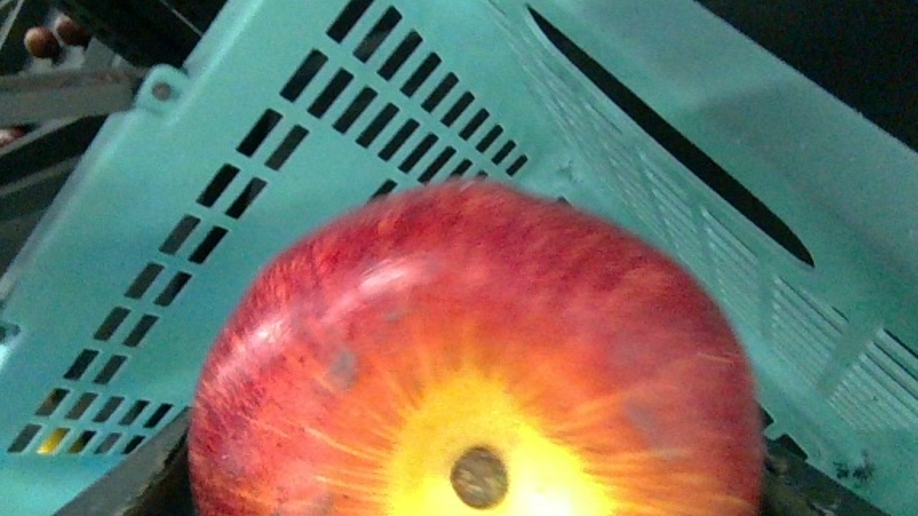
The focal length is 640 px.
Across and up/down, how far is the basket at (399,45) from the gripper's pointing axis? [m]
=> 0.011 m left, 0.023 m up
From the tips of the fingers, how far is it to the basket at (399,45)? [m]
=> 0.225 m
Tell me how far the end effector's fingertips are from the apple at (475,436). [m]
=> 0.032 m
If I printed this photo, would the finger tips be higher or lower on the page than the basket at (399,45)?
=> lower
